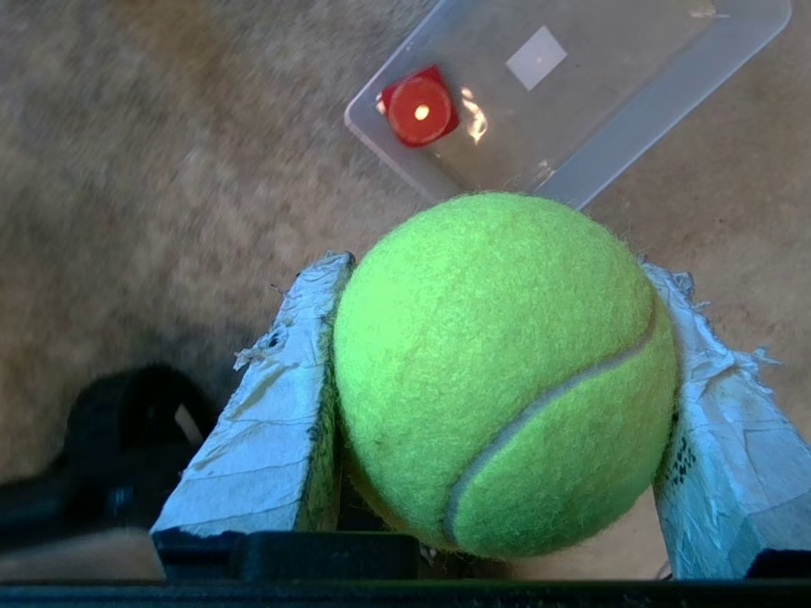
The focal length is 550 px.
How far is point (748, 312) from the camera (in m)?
0.556
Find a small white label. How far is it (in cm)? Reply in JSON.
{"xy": [539, 56], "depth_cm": 44.2}
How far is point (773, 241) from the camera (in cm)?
52.3
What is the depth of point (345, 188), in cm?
48.8
